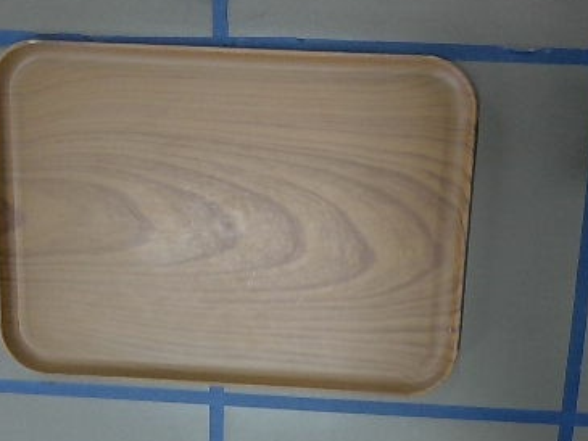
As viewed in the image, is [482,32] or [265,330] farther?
[265,330]

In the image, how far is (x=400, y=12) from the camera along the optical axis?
1.531ft

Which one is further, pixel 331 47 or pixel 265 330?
pixel 265 330

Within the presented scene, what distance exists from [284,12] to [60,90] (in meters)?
0.15

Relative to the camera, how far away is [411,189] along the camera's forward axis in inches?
18.95

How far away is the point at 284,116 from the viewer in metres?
0.48

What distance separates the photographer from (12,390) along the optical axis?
530 mm

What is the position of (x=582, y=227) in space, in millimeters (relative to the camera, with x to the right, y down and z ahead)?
(187, 5, 475)

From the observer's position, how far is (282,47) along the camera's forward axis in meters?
0.48

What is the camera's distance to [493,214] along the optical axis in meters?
0.48

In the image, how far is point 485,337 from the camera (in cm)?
49.1

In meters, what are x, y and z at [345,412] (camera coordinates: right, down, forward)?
(0.036, 0.134, 0.509)

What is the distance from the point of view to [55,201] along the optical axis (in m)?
0.51

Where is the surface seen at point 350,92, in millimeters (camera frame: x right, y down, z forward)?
(36, -81, 476)

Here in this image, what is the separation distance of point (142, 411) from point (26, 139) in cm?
20.1

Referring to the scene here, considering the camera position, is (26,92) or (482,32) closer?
(482,32)

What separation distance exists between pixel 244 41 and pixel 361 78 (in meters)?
0.08

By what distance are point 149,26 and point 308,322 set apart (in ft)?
0.71

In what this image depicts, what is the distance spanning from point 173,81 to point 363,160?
5.17 inches

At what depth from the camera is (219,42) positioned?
481 millimetres

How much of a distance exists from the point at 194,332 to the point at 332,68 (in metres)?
0.20
